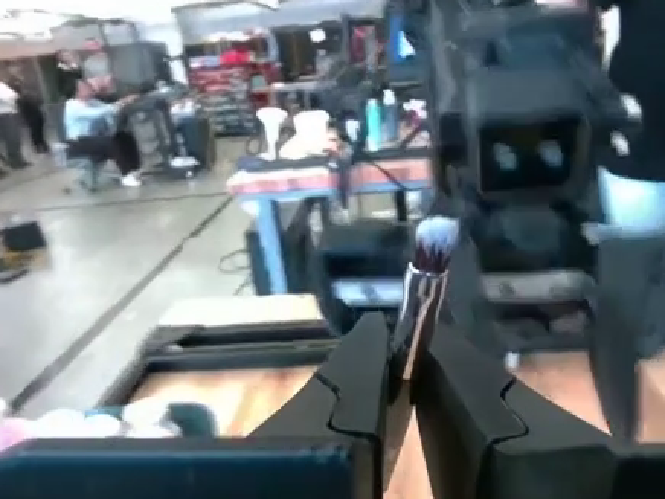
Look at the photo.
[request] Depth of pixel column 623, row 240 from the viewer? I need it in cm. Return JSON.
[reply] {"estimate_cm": 18.2}
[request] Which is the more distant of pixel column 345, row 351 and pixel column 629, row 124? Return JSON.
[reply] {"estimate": "pixel column 629, row 124"}
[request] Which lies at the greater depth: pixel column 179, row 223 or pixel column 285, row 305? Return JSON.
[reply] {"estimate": "pixel column 179, row 223"}
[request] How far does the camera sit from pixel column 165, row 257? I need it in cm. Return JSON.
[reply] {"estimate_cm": 352.8}
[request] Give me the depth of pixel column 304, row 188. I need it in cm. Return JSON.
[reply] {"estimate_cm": 154.4}
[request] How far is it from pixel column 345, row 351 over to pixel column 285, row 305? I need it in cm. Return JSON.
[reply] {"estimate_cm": 62.5}
